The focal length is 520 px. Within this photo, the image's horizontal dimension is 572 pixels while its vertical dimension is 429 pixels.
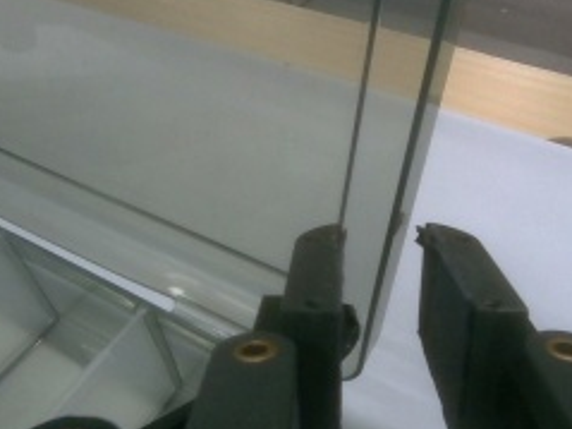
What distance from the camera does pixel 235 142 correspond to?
12.4 cm

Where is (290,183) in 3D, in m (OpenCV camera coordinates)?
(0.001, -0.007, 0.121)

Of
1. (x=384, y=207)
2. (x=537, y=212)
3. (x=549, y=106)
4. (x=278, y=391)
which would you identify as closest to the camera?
(x=278, y=391)

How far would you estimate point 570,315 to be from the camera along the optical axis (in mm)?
167

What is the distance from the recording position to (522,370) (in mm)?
64

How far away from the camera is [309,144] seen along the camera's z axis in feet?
0.356

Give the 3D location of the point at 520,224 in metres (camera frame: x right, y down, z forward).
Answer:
(0.091, 0.004, 0.195)

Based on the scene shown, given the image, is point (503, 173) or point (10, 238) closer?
point (10, 238)

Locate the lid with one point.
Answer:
(128,125)

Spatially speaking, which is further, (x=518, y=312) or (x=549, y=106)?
(x=549, y=106)

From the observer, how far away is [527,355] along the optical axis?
0.209 ft

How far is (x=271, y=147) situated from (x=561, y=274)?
12.5 centimetres

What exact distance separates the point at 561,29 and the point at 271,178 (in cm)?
188.6

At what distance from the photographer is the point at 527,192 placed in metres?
0.206

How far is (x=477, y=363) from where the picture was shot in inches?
2.82

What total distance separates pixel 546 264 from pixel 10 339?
178 mm

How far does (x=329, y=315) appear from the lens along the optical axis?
73 millimetres
